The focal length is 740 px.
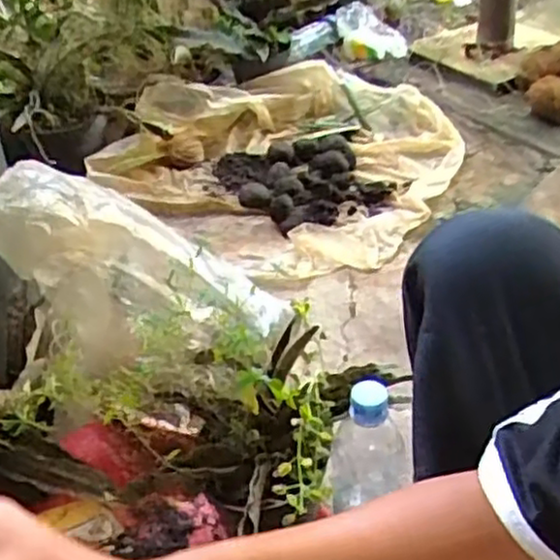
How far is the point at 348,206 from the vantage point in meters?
1.30

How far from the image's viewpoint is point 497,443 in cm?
41.5

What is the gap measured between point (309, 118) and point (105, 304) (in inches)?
33.32

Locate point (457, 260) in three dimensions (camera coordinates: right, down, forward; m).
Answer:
(0.116, -0.013, 0.480)

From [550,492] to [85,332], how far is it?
0.67 m

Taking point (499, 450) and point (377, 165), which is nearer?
point (499, 450)

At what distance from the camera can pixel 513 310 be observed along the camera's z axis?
47.6cm

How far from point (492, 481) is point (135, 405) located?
1.496 feet

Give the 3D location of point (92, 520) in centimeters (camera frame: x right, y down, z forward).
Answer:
(-21.2, 27.3, 83.7)

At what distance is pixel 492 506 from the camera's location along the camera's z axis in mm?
403

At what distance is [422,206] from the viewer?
4.240ft

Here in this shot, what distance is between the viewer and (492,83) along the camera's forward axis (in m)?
1.67

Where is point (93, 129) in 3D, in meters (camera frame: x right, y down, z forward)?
(-0.367, -0.297, 1.467)

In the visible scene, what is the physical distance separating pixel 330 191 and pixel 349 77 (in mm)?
469

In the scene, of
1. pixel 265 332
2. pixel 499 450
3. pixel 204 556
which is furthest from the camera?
pixel 265 332

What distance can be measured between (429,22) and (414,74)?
13.42 inches

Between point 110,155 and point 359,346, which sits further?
point 110,155

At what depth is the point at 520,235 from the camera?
0.48m

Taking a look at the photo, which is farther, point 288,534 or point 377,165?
point 377,165

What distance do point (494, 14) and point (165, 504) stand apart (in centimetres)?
132.1

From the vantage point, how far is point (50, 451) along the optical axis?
2.595ft

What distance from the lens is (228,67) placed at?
5.391 ft

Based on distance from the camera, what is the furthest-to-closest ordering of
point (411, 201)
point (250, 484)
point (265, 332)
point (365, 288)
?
1. point (411, 201)
2. point (365, 288)
3. point (265, 332)
4. point (250, 484)
